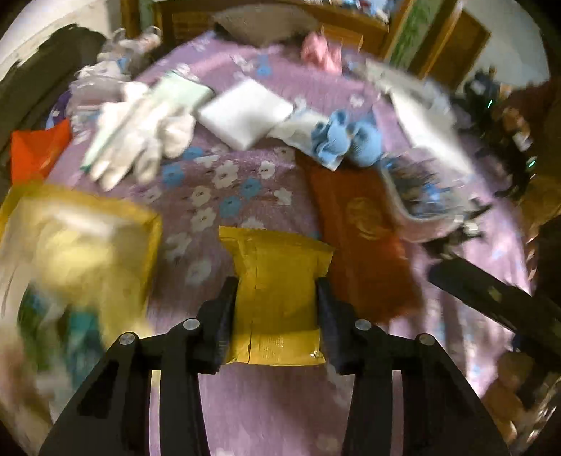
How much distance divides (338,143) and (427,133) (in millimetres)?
257

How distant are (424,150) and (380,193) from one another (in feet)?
0.242

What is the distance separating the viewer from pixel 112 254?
110mm

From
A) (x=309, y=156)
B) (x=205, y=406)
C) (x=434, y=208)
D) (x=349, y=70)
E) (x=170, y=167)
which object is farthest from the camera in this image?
(x=349, y=70)

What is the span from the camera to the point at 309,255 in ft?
0.363

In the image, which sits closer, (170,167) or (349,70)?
(170,167)

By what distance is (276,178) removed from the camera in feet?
0.621

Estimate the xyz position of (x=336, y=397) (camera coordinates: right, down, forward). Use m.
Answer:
(0.041, 0.122, 0.122)

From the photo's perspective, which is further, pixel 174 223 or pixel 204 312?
pixel 174 223

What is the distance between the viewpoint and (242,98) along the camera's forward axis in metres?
0.196

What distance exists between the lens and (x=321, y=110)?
0.815ft

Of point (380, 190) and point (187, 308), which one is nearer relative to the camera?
point (187, 308)

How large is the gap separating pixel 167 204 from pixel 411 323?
0.228 metres

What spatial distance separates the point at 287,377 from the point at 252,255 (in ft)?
0.298

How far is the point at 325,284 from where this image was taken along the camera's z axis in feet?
0.343

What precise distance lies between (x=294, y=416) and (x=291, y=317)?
0.091m

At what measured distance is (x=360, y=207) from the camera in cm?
16.9

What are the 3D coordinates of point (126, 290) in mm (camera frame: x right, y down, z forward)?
(-81, 33, 94)

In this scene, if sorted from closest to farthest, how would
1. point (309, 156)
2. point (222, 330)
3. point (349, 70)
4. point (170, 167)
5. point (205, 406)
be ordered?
1. point (222, 330)
2. point (205, 406)
3. point (170, 167)
4. point (309, 156)
5. point (349, 70)

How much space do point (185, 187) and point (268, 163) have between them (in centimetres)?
7.4

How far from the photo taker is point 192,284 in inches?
5.62

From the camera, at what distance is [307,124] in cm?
19.8

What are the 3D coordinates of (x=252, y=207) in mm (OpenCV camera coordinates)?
(-22, -16, 176)
